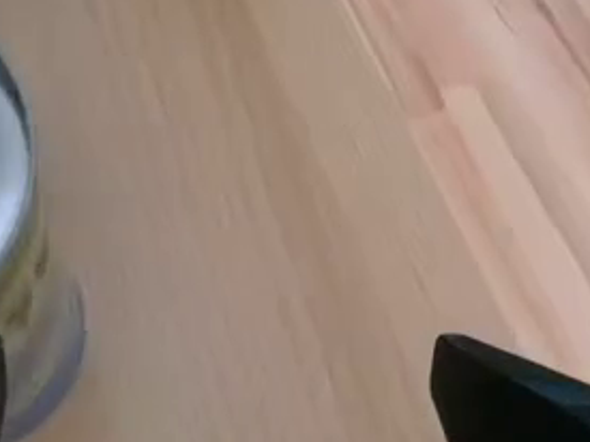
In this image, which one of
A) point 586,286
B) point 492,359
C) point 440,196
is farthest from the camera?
point 586,286

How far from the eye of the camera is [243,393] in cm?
18.7

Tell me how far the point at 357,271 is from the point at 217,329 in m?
0.045

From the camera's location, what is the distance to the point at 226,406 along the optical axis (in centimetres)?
18.5

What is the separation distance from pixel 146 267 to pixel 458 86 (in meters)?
0.288

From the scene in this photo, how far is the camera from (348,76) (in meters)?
0.239

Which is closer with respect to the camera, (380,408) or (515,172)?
(380,408)

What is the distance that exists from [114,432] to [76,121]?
9.6 centimetres

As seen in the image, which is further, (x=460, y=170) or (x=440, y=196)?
(x=460, y=170)

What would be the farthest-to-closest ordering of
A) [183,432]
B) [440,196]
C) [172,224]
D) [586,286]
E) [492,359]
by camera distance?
[586,286], [440,196], [172,224], [183,432], [492,359]

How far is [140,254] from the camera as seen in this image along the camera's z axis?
19.8 centimetres

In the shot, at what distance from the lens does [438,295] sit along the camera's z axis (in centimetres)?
21.1

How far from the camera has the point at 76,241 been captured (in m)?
0.195

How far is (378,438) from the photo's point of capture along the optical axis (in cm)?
19.0

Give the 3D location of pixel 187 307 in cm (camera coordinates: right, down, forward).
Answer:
(-3.1, 2.5, 19.4)

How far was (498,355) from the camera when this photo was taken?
10.3 centimetres

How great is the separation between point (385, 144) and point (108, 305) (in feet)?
0.332

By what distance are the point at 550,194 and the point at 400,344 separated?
243 millimetres

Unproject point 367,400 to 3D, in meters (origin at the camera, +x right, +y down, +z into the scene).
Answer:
(0.019, 0.049, 0.194)

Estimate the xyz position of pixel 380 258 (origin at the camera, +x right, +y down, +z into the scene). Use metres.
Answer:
(0.024, 0.011, 0.212)

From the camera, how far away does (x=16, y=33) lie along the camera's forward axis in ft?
0.724

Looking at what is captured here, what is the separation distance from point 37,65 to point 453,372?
169mm
